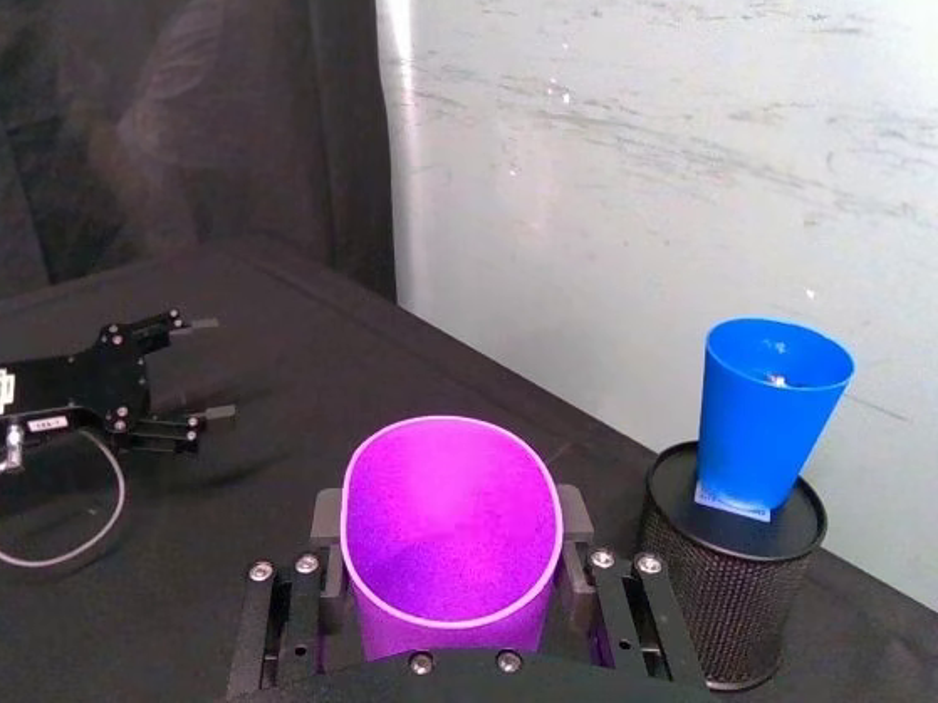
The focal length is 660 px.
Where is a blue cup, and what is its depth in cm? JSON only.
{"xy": [767, 408], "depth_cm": 29.1}
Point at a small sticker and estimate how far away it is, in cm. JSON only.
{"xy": [59, 421], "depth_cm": 40.4}
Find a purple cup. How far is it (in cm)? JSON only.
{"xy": [452, 510], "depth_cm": 17.1}
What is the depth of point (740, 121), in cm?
62.8
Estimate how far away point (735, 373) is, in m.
0.295
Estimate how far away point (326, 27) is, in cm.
85.9
